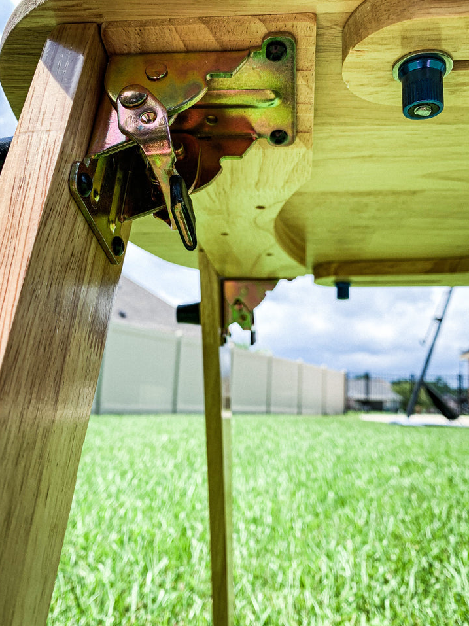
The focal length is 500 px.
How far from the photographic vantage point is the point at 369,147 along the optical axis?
0.57 metres

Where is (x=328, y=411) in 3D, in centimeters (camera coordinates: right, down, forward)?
(297, 311, 1595)

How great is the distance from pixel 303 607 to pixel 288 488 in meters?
1.34

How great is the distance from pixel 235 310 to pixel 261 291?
70 mm

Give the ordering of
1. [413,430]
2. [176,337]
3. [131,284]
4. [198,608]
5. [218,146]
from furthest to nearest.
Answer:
[131,284] > [176,337] > [413,430] > [198,608] > [218,146]

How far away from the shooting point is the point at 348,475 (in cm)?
319

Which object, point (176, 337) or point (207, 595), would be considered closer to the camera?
point (207, 595)

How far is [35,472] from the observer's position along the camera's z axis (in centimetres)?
30

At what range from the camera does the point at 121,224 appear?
412mm

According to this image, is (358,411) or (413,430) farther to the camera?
(358,411)

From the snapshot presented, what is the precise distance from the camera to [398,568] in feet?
5.60

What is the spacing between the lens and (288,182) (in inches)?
22.1

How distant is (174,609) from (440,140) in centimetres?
140

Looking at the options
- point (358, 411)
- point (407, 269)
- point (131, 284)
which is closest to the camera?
point (407, 269)

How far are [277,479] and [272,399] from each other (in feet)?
32.7

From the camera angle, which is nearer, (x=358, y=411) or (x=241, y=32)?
(x=241, y=32)

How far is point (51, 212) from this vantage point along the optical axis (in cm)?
31

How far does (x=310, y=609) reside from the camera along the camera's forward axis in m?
1.42

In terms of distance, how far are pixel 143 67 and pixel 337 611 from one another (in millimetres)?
1496

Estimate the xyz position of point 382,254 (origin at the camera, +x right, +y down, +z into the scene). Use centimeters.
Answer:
(32, -12, 107)

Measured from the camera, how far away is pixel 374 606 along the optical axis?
4.74ft

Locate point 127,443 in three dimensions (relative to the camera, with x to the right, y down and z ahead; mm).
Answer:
(-888, 1078, 4180)

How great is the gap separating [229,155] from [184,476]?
2.70m
